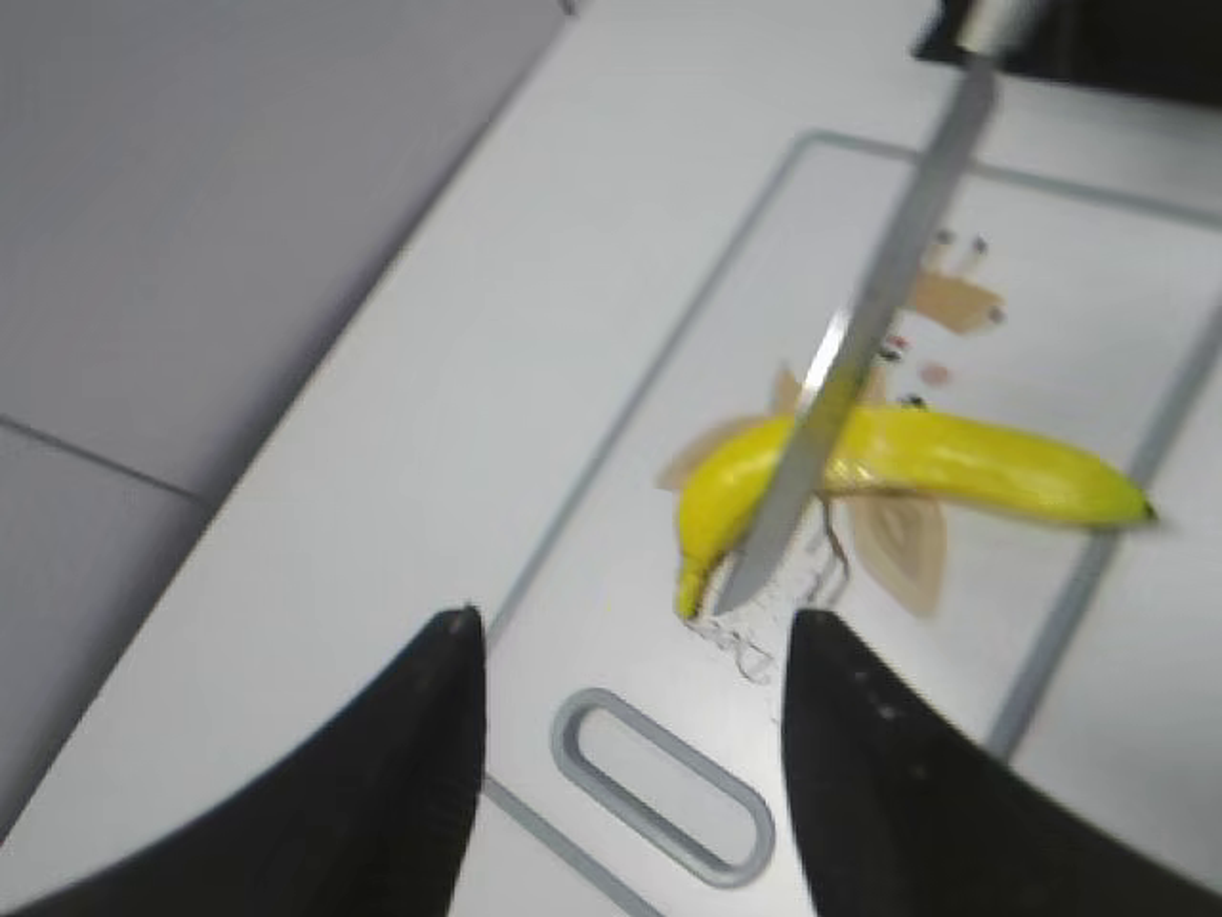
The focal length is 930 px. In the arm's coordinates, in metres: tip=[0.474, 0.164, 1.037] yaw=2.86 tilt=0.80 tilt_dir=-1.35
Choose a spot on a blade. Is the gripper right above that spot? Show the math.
Blade: pixel (829, 381)
Spot straight below the gripper: (945, 731)
Error right in the picture ~ -0.031 m
Error up in the picture ~ 0.138 m
Picture right, in the arm's axes = (cos(yaw), sin(yaw)) = (cos(2.86), sin(2.86)) = (-0.961, 0.278)
Picture up, in the arm's axes = (-sin(yaw), cos(yaw)) = (-0.278, -0.961)
Move = error right * picture right + error up * picture up = -0.031 * (-0.961, 0.278) + 0.138 * (-0.278, -0.961) = (-0.009, -0.141) m
Goal = tip + move = (0.474, 0.164) + (-0.009, -0.141) = (0.465, 0.023) m
Length of the move = sqrt((-0.009)**2 + (-0.141)**2) = 0.141 m
Lined up (within 0.02 m)? 0.141 >= 0.02, so no
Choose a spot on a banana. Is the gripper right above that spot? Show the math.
Banana: pixel (951, 457)
Spot straight below the gripper: (945, 731)
Error right in the picture ~ 0.016 m
Error up in the picture ~ 0.096 m
Picture right, in the arm's axes = (cos(yaw), sin(yaw)) = (cos(2.86), sin(2.86)) = (-0.961, 0.278)
Picture up, in the arm's axes = (-sin(yaw), cos(yaw)) = (-0.278, -0.961)
Move = error right * picture right + error up * picture up = 0.016 * (-0.961, 0.278) + 0.096 * (-0.278, -0.961) = (-0.042, -0.088) m
Goal = tip + move = (0.474, 0.164) + (-0.042, -0.088) = (0.432, 0.076) m
Length of the move = sqrt((-0.042)**2 + (-0.088)**2) = 0.098 m
Lined up (within 0.02 m)? 0.098 >= 0.02, so no
